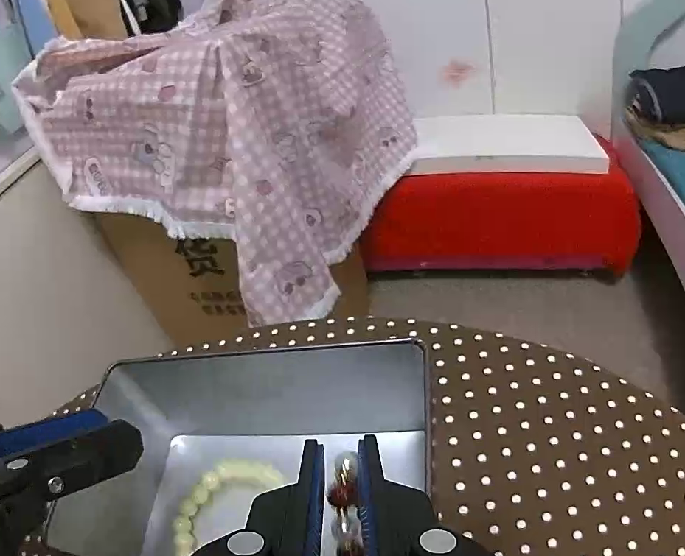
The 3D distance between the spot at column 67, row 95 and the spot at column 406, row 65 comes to 93.4 centimetres.
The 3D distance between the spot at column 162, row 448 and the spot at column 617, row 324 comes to 121.2 centimetres.
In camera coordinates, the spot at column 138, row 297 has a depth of 102.0 centimetres.
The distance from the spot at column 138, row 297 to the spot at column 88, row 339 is 18.6 centimetres.
